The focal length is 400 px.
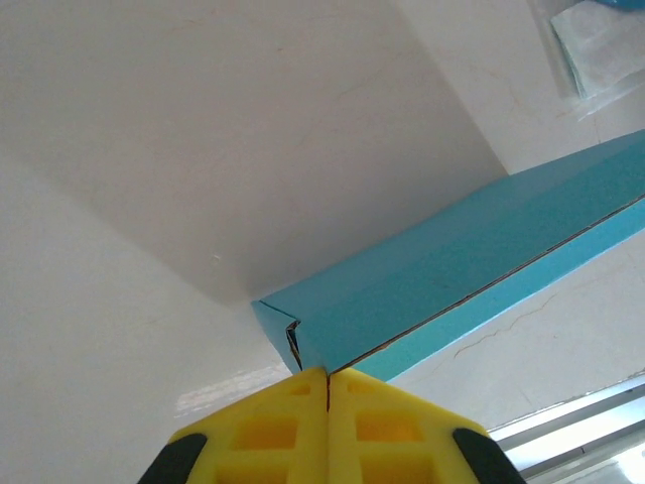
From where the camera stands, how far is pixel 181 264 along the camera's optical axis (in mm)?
225

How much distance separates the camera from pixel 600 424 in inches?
12.40

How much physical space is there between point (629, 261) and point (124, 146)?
375 mm

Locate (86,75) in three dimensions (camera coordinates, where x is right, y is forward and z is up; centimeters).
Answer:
(-12.6, 20.9, 8.9)

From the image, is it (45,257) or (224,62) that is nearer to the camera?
(45,257)

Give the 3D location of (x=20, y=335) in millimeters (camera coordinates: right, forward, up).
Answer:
(-159, 206, -49)

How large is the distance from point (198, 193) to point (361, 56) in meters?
0.13

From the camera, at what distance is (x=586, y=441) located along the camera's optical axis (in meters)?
0.31

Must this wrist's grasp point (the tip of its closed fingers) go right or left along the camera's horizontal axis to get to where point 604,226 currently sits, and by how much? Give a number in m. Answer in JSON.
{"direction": "right", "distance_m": 0.092}

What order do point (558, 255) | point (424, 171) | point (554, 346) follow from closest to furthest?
point (558, 255), point (424, 171), point (554, 346)

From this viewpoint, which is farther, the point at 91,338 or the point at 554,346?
the point at 554,346

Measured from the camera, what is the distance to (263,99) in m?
0.23

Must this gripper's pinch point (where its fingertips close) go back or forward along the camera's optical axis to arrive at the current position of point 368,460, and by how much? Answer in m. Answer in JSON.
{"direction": "back", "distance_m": 0.036}

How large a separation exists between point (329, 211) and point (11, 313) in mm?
180

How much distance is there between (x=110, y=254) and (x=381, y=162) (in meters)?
0.17

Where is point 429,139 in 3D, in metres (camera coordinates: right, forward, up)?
(0.071, 0.264, 0.068)

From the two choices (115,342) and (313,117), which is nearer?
(115,342)

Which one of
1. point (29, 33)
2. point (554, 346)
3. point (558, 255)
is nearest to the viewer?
point (558, 255)

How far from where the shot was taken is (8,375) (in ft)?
0.67

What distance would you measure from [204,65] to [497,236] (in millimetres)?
184

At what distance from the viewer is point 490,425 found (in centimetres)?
28.7

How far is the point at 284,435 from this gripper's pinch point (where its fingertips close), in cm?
2.3

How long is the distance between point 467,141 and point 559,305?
14.5cm

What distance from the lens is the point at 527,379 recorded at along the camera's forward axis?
294 mm

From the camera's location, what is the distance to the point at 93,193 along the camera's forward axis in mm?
212

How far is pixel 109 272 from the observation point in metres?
0.22

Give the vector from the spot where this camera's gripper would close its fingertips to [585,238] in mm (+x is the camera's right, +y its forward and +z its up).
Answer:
(84, 34, 36)
